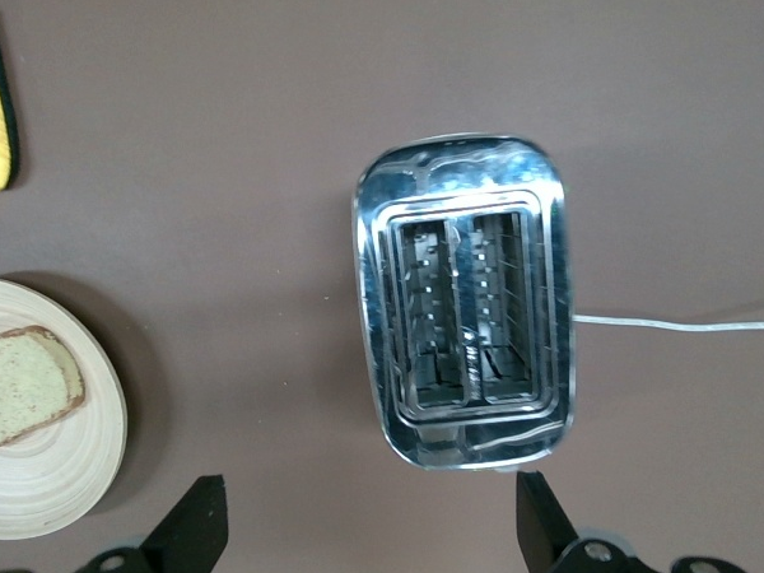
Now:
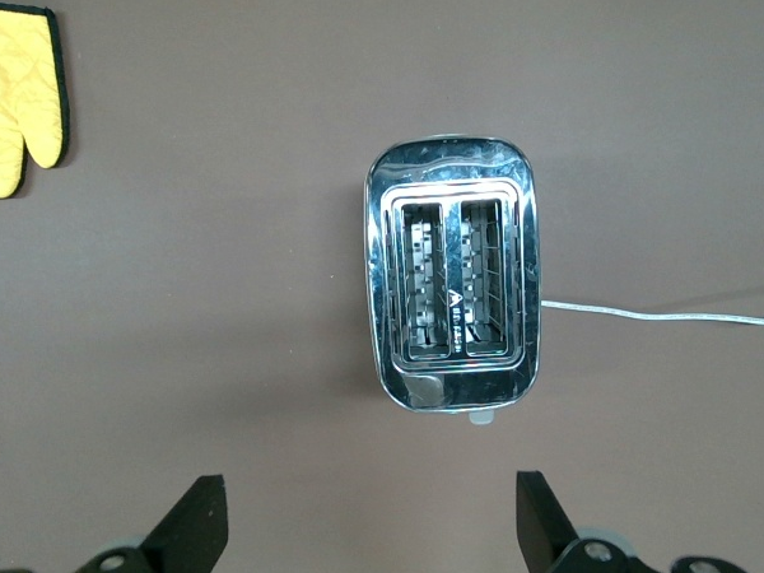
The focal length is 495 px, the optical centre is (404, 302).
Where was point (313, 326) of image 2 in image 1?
[309, 355]
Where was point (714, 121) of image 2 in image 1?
out of view
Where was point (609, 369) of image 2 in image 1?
[648, 389]
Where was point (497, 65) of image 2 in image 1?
[506, 42]
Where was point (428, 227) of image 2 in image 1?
[434, 240]
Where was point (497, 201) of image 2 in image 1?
[515, 213]
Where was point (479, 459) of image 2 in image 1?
[503, 494]
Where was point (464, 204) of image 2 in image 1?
[474, 218]
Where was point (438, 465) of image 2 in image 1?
[457, 502]
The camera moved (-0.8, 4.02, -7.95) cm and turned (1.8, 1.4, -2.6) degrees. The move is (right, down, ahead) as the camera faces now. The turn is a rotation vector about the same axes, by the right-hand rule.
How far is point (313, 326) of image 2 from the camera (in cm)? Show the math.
Match in image 1: (309, 355)
Lens distortion: small
With the camera's turn undone = (309, 355) rotated by (-1.8, -1.4, 2.6) degrees = (293, 366)
Shift in y = 366 - 326 = 40 px
Pixels from centre = 366 - 302 = 64 px
Depth = (focal length * move down - pixels from centre * move ahead) / shift = (495 * 4.02 - 64 * (-7.95)) / 40 = (1989.9 - (-508.8)) / 40 = 2498.7 / 40 = 62.5 cm
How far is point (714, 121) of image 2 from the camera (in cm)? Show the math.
Match in image 1: out of view, so can't triangulate
Estimated depth ≈ 58.9 cm
